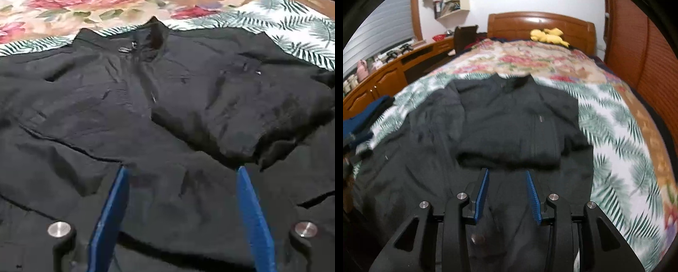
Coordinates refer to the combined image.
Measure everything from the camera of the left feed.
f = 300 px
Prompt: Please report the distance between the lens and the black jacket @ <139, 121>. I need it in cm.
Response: Somewhere near 34.7 cm.

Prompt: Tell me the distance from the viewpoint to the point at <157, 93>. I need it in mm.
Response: It's about 408 mm away.

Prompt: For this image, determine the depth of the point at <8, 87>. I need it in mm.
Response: Maybe 359 mm.

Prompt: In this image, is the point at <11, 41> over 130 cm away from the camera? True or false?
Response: False

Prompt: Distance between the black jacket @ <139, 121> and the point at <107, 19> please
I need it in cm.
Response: Close to 44.0 cm.

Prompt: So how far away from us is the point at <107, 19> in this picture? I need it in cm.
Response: I'd say 68.4 cm.

